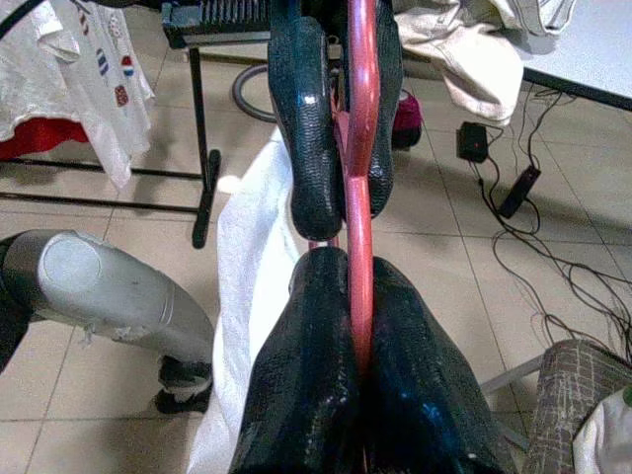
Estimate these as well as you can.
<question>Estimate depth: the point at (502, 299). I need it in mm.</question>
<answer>around 1137 mm</answer>
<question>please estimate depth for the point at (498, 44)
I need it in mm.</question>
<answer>around 651 mm</answer>
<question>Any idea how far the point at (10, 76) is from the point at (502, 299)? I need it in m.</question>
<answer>around 1.259 m</answer>
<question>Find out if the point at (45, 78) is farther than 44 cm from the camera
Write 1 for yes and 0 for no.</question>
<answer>1</answer>
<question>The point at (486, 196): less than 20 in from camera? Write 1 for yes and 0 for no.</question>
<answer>0</answer>
